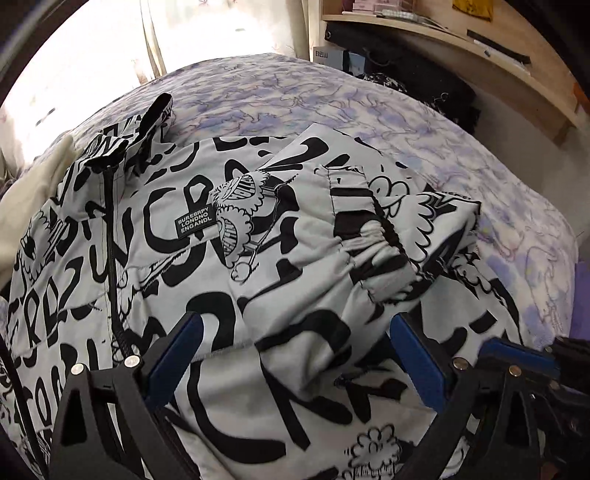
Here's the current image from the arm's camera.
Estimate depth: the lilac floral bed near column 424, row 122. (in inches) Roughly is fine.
I'd say 14 inches.
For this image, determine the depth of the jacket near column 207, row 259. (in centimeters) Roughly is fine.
Estimated at 19 centimeters.
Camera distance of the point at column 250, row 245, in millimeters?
Close to 167 millimeters.
